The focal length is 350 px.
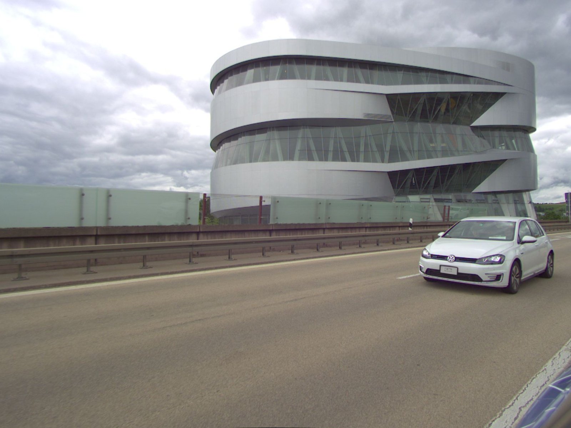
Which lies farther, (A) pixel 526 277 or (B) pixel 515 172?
(B) pixel 515 172

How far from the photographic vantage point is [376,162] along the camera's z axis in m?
65.1

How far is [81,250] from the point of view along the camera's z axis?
311 inches

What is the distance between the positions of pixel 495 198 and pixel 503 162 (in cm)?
769

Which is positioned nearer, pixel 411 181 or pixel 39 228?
pixel 39 228

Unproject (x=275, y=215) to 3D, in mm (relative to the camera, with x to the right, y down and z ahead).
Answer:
(-373, 46, 13402)

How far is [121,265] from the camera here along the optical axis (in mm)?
9392

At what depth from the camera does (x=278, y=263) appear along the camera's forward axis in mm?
10540

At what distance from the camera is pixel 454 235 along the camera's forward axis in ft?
26.4

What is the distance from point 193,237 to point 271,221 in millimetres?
3272

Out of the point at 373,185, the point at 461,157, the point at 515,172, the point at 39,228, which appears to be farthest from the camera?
the point at 515,172

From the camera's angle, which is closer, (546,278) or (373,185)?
(546,278)

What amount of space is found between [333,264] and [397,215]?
383 inches

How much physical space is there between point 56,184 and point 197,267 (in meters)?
3.99

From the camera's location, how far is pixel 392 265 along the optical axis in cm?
1034

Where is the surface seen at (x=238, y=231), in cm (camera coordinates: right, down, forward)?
(-164, 59, 1230)

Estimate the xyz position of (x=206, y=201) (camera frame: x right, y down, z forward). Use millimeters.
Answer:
(-2616, -402, 11609)

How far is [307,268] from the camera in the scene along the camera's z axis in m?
9.61

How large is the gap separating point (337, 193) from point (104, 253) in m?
57.2

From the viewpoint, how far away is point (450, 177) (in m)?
72.6

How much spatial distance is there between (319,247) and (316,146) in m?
51.1

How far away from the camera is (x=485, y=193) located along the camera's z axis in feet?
257

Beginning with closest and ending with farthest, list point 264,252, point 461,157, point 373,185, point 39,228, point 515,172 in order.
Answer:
point 39,228
point 264,252
point 373,185
point 461,157
point 515,172
